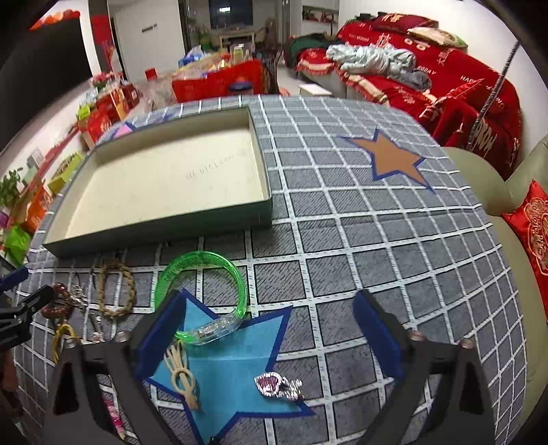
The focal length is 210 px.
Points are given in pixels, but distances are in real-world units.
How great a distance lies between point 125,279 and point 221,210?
0.376 ft

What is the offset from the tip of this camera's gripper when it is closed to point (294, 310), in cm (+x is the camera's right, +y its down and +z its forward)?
(1.8, 2.0, 1.9)

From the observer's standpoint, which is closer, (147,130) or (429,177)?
(429,177)

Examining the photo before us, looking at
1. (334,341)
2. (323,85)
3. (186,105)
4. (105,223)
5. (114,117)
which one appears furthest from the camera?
(114,117)

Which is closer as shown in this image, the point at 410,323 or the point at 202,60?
the point at 410,323

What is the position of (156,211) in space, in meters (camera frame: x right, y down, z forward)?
(-0.120, -0.024, 0.202)

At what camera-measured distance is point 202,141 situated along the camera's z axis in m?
0.277

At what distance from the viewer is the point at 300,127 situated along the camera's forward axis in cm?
29.9

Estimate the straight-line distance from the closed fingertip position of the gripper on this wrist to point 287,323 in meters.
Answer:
0.035

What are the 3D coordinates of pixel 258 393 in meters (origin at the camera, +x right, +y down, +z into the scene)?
(-0.007, 0.109, 0.115)

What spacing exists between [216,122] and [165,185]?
0.442 feet

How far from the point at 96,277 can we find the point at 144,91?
901 millimetres

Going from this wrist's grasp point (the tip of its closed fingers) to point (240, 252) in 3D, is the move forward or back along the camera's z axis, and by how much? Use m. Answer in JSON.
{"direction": "forward", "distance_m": 0.048}

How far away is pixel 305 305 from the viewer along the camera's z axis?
0.151 meters

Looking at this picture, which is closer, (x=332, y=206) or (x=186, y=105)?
(x=332, y=206)

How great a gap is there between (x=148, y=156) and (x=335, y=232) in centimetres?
27.9

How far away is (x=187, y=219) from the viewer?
162mm

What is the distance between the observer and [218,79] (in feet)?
1.873

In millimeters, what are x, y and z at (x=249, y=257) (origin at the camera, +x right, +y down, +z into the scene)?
(-16, 20, 174)

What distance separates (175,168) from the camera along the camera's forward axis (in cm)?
24.3

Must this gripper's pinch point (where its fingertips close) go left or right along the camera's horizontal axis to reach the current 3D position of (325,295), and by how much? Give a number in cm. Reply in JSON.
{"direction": "right", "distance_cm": 4.3}

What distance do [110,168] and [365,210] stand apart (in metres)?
0.377

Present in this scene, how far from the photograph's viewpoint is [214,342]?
13.6 centimetres

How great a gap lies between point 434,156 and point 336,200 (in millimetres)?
261

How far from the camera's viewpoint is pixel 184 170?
0.239 m

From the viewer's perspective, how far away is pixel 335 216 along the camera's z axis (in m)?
0.197

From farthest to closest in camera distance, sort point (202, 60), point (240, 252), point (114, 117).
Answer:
point (114, 117) > point (202, 60) > point (240, 252)
